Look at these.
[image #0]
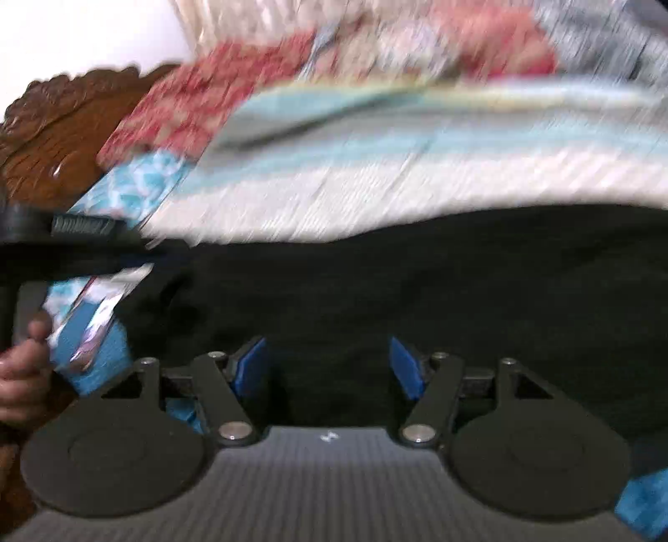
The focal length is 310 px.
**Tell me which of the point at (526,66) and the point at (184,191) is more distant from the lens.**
The point at (184,191).

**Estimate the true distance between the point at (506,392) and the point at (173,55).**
65.5in.

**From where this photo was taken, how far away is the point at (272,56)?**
36.0in.

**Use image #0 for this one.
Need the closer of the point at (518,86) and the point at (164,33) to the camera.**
The point at (518,86).

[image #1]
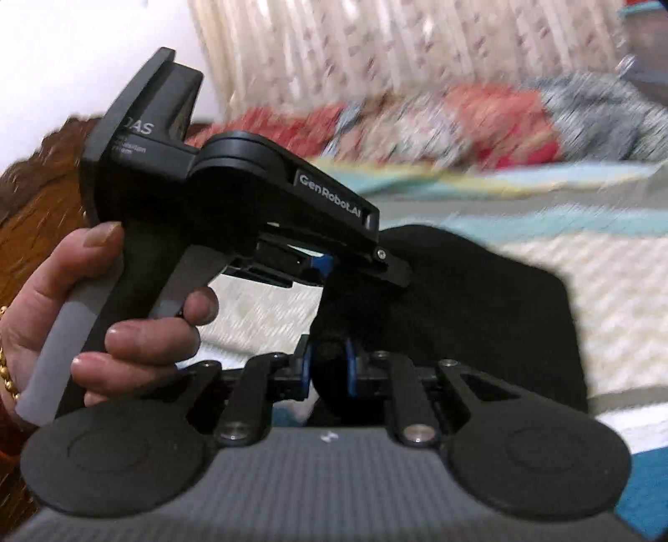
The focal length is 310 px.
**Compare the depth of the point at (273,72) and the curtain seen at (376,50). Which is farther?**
The point at (273,72).

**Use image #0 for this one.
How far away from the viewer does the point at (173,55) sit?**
43.2in.

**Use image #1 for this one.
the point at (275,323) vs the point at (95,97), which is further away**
The point at (95,97).

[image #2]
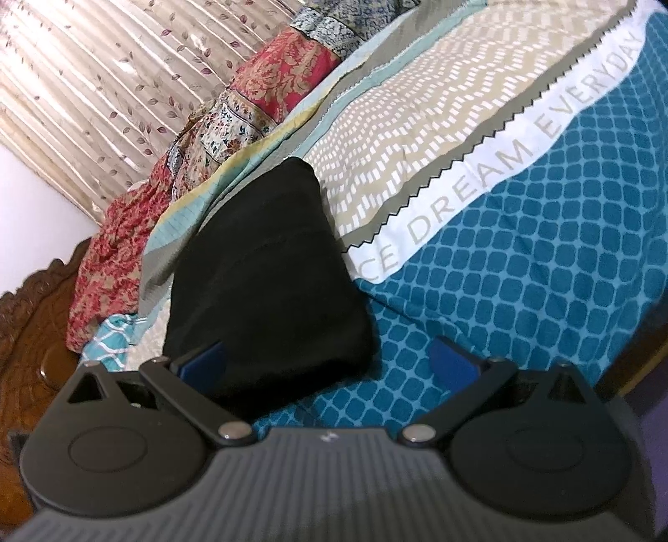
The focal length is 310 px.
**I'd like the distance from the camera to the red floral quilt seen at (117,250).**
40.1in.

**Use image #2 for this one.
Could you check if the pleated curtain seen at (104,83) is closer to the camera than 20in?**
No.

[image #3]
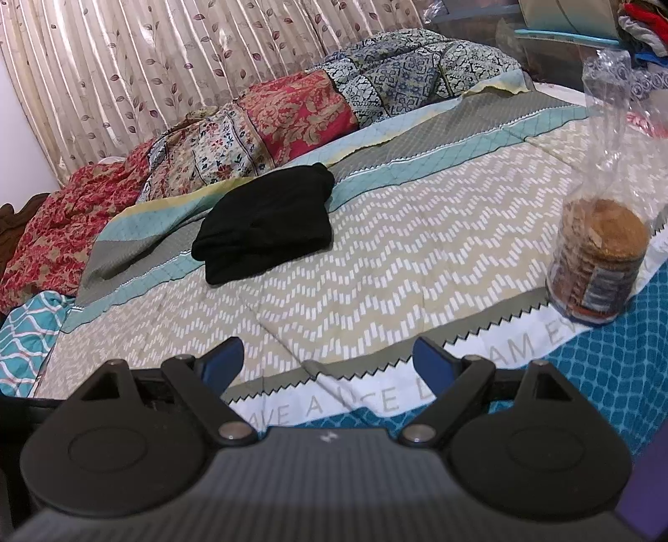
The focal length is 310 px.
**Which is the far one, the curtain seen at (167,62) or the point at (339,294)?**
The curtain seen at (167,62).

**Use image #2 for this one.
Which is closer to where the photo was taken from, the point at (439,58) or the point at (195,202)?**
The point at (439,58).

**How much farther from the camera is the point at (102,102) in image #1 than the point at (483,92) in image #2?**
26.9in.

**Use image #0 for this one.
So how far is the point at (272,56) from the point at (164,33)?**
27.3in.

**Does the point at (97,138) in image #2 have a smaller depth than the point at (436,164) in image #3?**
No.

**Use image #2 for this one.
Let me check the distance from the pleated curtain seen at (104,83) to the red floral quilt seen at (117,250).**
33.2in.

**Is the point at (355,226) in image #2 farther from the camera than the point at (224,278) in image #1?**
No.

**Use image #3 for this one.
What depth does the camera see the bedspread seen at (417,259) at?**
11.7in.

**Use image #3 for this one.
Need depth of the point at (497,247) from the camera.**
10.5in.

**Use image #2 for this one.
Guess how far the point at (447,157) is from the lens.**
7.4in.

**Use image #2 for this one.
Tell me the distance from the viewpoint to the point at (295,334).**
6.7in.

